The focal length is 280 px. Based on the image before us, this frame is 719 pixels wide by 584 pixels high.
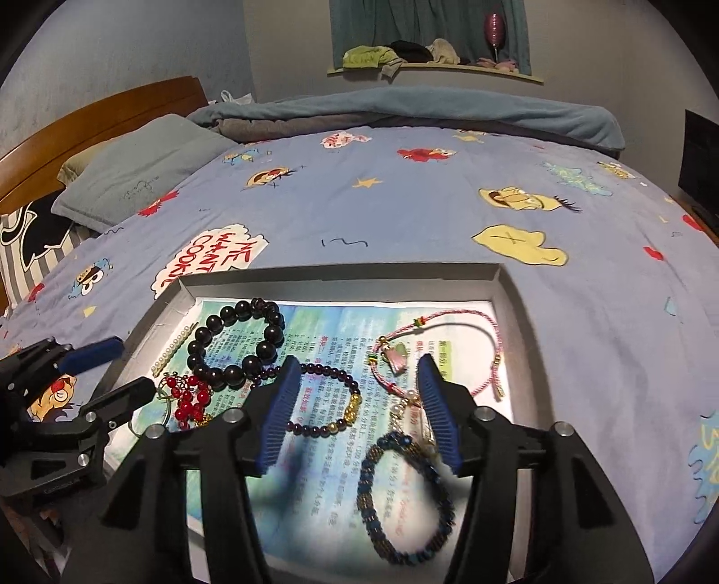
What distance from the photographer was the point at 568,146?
0.624 metres

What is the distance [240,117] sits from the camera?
92.6 centimetres

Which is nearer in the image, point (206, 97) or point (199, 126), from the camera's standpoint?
point (199, 126)

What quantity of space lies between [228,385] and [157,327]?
111mm

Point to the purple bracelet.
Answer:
[330,400]

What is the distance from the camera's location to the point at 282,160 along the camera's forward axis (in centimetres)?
62.8

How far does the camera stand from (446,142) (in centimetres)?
61.5

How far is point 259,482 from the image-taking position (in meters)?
0.121

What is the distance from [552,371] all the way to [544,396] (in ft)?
0.174

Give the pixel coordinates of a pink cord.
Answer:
[450, 351]

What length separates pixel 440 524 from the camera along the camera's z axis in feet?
0.298

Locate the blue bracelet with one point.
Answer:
(405, 499)

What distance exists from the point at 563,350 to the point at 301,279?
20.1 centimetres

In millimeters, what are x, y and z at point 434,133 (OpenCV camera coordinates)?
(237, -483, 707)

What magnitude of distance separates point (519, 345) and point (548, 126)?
96.2 cm

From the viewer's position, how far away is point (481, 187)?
36.7 cm

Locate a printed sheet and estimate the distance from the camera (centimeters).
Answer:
(342, 324), 19.8 centimeters

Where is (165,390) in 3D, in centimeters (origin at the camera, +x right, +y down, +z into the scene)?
(-15.2, 7.7, 17.3)

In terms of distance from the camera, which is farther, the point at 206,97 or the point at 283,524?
the point at 206,97

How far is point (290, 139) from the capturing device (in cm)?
82.2

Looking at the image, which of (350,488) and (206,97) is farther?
(206,97)

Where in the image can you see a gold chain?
(205, 420)
